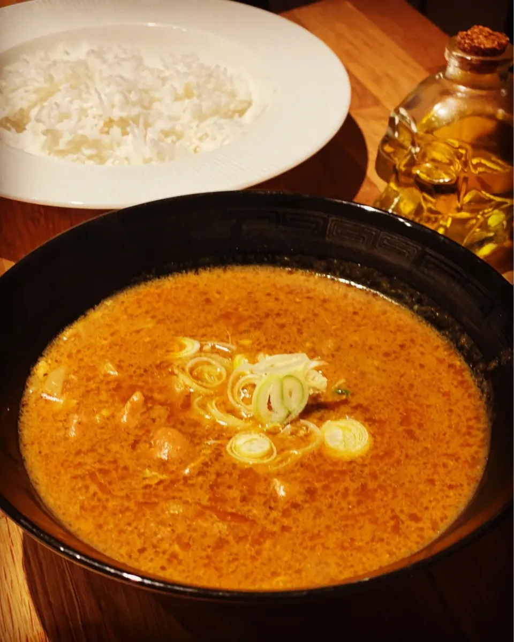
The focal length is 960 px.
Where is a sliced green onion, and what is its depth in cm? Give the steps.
Position in the image: (270, 401)
Edge pixels: (269, 375), (271, 423)
Size in the image = sqrt((271 - 269)**2 + (423 - 375)**2) = 48 px
Real size ~ 1.9 cm
Distance = focal length * real size / size in the image = 960 * 1.9 / 48 = 38.0 cm
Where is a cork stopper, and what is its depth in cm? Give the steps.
Position in the image: (482, 42)
Edge pixels: (455, 39), (508, 44)
Size in the image = sqrt((508 - 455)**2 + (44 - 39)**2) = 53 px
Real size ~ 2.4 cm
Distance = focal length * real size / size in the image = 960 * 2.4 / 53 = 43.5 cm
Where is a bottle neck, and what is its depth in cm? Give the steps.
Position in the image: (477, 68)
Edge pixels: (446, 63), (508, 73)
Size in the image = sqrt((508 - 446)**2 + (73 - 63)**2) = 63 px
Real size ~ 2.9 cm
Distance = focal length * real size / size in the image = 960 * 2.9 / 63 = 44.2 cm
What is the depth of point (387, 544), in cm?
35.4
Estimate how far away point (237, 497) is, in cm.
36.6
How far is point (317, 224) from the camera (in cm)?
43.5
